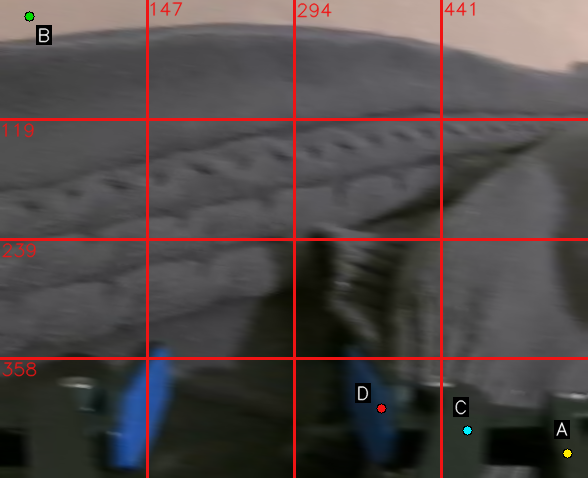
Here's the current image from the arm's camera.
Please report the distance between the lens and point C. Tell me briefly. That's 8.8 cm.
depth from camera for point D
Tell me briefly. I'd say 10.7 cm.
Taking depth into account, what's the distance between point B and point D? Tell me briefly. Close to 24.7 cm.
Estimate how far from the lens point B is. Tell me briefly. 25.7 cm or so.
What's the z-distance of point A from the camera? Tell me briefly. Depth: 7.9 cm.
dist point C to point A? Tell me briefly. That's roughly 1.6 cm.
